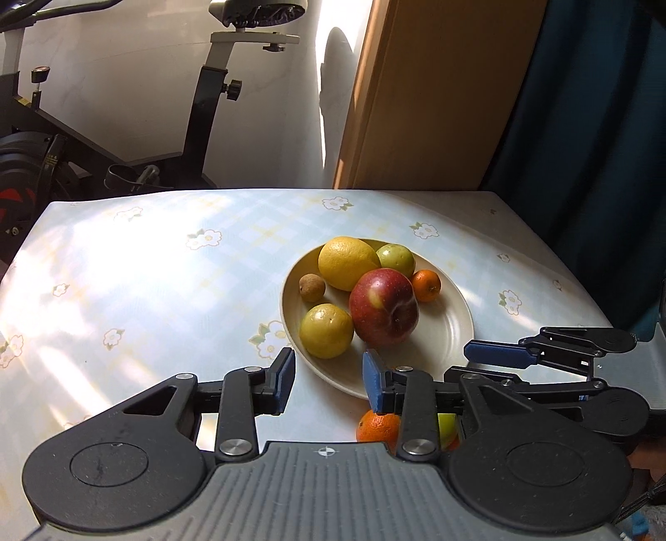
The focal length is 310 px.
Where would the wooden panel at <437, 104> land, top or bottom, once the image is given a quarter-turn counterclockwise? Top.
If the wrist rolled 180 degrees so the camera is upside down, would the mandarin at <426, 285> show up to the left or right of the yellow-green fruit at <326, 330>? Left.
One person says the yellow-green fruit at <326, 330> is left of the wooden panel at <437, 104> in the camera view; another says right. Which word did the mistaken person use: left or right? Right.
